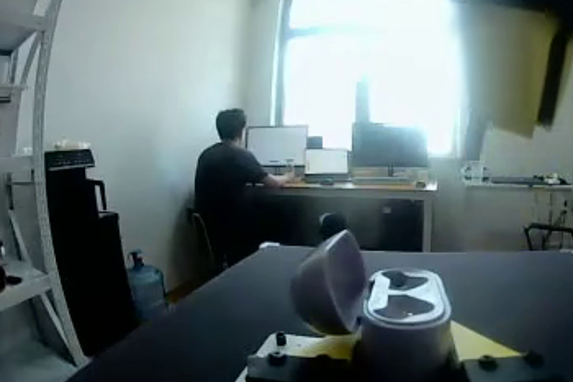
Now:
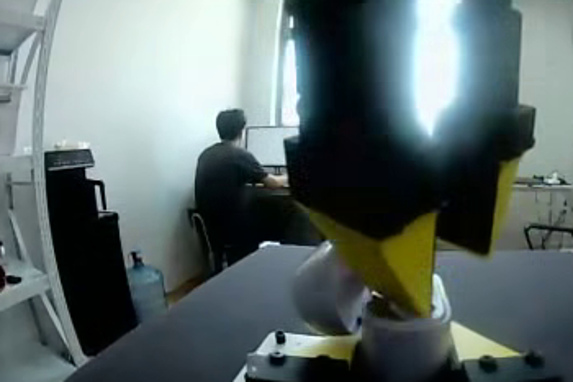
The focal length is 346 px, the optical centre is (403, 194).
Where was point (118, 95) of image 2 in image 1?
[119, 96]
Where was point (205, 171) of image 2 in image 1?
[205, 171]
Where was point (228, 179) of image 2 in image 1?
[228, 179]
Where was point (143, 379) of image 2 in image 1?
[144, 380]
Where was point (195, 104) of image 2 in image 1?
[196, 104]
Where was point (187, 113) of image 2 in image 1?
[187, 114]
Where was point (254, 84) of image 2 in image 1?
[255, 84]
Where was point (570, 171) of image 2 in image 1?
[570, 171]
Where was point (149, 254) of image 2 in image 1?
[150, 255]
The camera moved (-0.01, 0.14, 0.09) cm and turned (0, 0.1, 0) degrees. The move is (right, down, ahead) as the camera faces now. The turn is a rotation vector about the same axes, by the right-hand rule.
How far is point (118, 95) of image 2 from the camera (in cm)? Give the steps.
In image 1: (119, 96)
Lens distortion: too large to triangulate
Depth ≈ 146.1 cm
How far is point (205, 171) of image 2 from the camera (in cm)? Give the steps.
In image 1: (205, 171)
Lens distortion: too large to triangulate
Depth ≈ 185.2 cm
